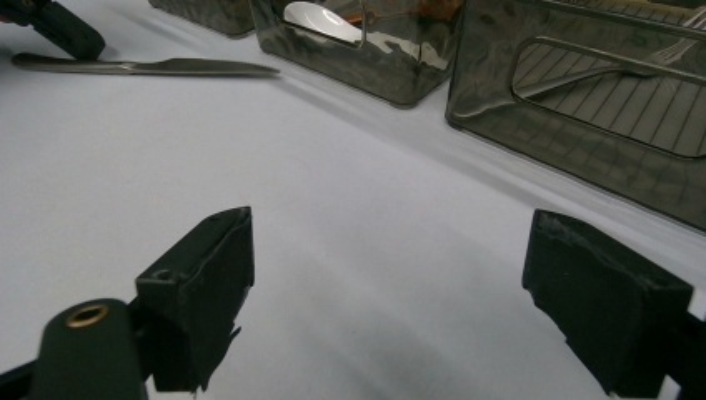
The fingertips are 45 millimetres off the table.
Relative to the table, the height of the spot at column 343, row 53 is 24 millimetres.
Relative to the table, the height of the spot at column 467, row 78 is 32 millimetres.
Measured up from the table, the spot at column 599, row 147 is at 21 millimetres.
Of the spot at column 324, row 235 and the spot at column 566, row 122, the spot at column 566, row 122 is higher.
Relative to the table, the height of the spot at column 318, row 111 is 0 millimetres.
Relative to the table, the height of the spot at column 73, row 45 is 16 millimetres.
